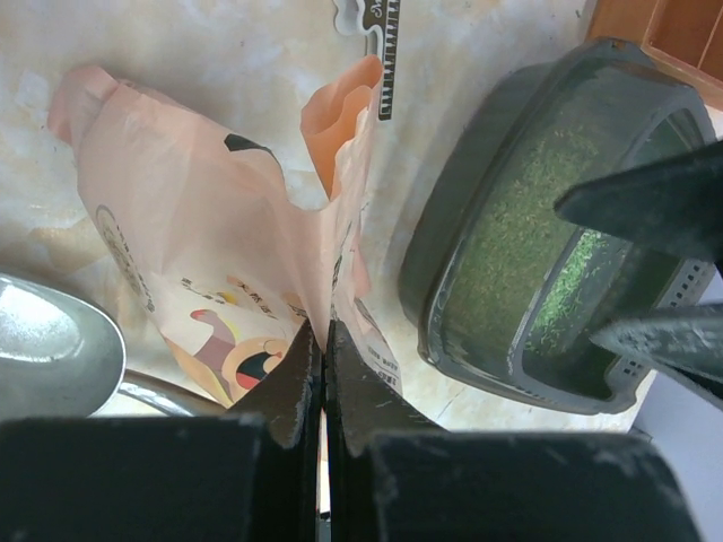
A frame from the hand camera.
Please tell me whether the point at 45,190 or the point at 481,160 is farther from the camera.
The point at 481,160
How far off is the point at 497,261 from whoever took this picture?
~317 mm
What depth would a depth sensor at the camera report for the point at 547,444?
~34 mm
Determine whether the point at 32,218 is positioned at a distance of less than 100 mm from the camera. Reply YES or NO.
NO
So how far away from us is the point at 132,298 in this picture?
~282 mm
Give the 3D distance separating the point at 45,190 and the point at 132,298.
~77 mm
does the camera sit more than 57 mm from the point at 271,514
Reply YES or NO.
NO
